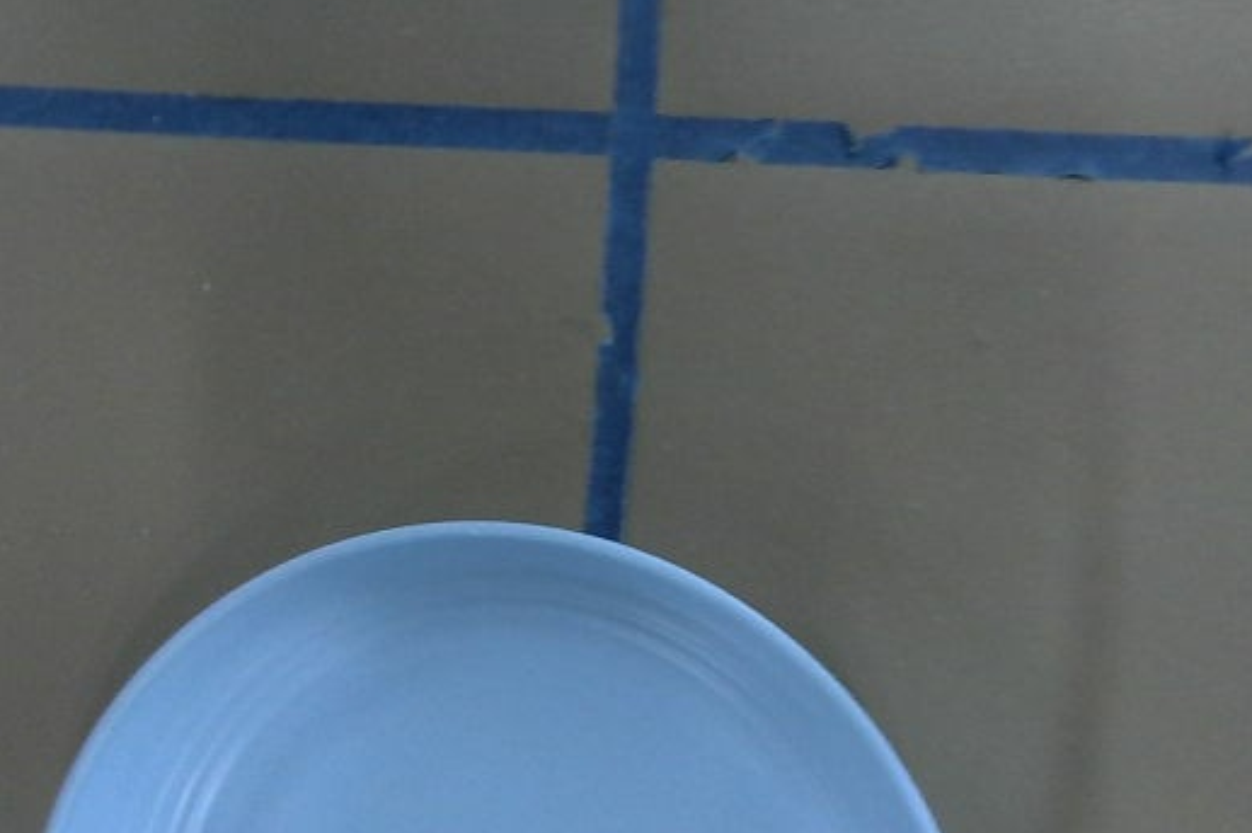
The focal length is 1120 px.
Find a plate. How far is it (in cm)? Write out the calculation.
Location: (466, 793)
Edge pixels: (61, 794), (919, 794)
Span in pixels = 919 − 61 = 858 px
Physical span ≈ 18.0 cm
Distance = focal length × physical span / span in pixels = 1120 × 18.0 / 858 = 23.5 cm
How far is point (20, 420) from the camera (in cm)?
26.5
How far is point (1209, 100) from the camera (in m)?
0.238
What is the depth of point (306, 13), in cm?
25.8
